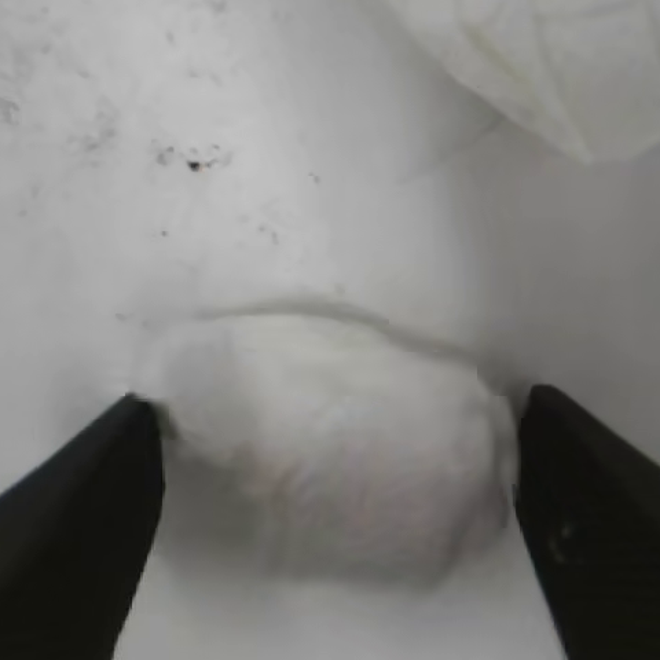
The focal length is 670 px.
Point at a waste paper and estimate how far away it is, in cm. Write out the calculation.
Location: (338, 446)
Opposite edges: (165, 422), (517, 452)
Size in pixels = sqrt((517 - 165)^2 + (452 - 422)^2) = 353 px
Actual size: about 6.0 cm
Distance = focal length * actual size / size in pixels = 670 * 6.0 / 353 = 11.4 cm
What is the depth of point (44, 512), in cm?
8.1
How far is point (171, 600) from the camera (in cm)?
12.6
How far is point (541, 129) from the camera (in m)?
0.101
